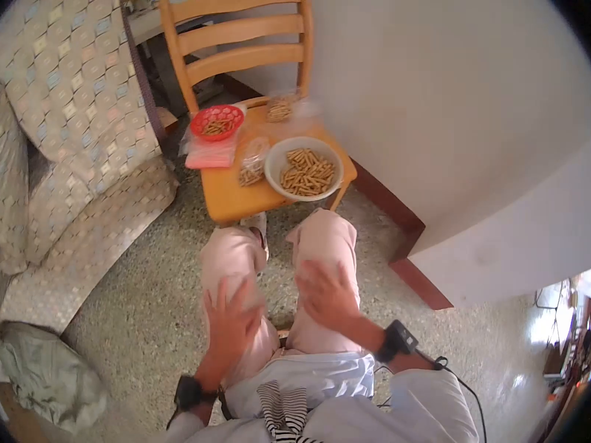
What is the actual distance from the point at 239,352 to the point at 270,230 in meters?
0.697

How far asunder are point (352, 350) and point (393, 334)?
13.4 cm

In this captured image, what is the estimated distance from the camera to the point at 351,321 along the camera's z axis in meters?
0.386

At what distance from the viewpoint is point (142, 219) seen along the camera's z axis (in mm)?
840

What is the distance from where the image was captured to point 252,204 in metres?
0.567

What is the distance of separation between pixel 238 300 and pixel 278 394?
0.650ft

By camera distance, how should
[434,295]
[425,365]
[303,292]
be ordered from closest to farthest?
1. [425,365]
2. [303,292]
3. [434,295]

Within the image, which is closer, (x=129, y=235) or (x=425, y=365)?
(x=425, y=365)

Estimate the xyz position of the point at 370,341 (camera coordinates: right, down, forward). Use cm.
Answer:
(14.1, 22.2, 36.3)

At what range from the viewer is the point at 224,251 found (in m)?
0.423

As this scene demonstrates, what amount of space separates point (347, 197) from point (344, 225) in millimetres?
647

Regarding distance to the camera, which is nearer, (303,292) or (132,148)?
(303,292)

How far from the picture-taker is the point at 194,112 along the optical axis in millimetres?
611

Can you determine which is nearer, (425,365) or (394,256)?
(425,365)

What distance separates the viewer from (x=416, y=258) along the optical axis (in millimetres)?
807

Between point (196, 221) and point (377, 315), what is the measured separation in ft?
3.088

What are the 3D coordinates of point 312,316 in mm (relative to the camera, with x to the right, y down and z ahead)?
(35, 192, 431)

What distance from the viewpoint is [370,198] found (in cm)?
107.5

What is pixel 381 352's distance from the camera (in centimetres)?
34.9

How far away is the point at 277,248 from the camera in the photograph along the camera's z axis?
3.283ft

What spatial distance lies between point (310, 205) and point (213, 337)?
0.791 meters

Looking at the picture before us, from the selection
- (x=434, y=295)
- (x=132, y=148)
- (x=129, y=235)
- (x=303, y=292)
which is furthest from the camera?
(x=434, y=295)

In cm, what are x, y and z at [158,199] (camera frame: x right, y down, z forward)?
(-59.2, -9.3, 85.5)
